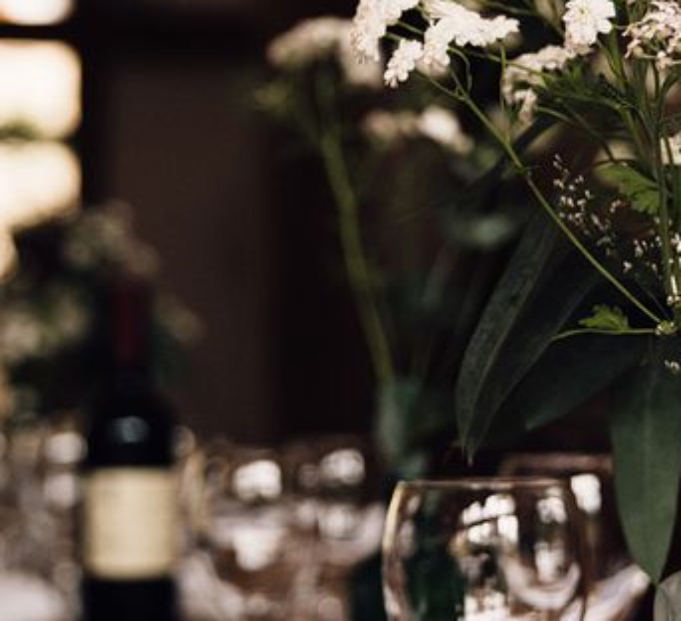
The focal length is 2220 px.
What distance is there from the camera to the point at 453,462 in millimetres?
1317

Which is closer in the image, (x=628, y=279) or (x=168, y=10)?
(x=628, y=279)

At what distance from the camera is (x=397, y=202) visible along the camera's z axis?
163 centimetres

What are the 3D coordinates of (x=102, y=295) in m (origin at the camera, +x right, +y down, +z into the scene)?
(-0.21, -0.01, 1.96)

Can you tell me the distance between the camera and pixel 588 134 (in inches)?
35.3

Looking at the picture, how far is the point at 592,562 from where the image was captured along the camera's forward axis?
96 cm

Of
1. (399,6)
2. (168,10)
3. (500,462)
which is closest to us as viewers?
(399,6)

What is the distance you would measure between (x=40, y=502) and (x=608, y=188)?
5.01 ft

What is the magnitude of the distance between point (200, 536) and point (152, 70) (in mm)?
9780

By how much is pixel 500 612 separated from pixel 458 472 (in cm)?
40

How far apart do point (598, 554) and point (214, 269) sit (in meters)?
10.0

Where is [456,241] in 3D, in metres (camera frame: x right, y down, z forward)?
(0.09, -0.05, 1.69)

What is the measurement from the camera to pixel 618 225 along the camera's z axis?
914 mm

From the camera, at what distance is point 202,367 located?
11175 millimetres

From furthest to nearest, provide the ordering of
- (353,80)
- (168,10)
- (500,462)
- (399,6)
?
(168,10) → (353,80) → (500,462) → (399,6)

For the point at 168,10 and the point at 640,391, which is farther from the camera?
the point at 168,10

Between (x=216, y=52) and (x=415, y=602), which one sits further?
(x=216, y=52)

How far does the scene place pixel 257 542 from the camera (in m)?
1.45

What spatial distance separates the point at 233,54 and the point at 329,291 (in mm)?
5176

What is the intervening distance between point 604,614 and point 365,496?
0.88ft

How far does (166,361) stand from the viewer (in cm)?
281

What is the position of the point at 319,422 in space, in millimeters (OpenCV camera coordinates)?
(-56, 302, 5993)

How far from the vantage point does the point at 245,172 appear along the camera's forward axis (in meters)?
11.3
